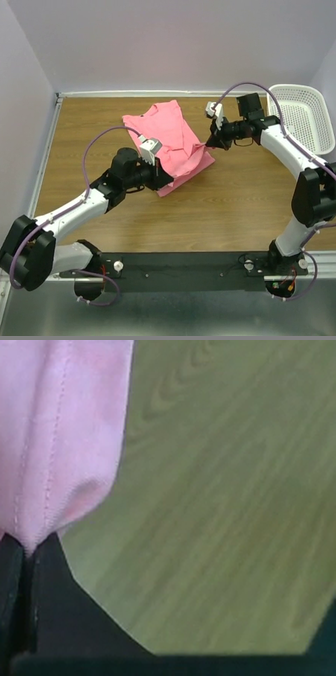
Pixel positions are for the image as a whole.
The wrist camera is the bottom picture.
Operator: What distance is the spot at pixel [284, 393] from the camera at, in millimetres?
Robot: 459 millimetres
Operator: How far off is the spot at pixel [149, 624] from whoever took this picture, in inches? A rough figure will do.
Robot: 14 inches
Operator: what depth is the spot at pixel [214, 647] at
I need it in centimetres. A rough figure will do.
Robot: 37 centimetres
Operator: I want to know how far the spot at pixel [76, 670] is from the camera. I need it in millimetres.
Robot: 34 millimetres
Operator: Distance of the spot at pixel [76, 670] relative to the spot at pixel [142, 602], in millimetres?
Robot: 313 millimetres
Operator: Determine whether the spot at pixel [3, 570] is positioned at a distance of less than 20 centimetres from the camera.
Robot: Yep
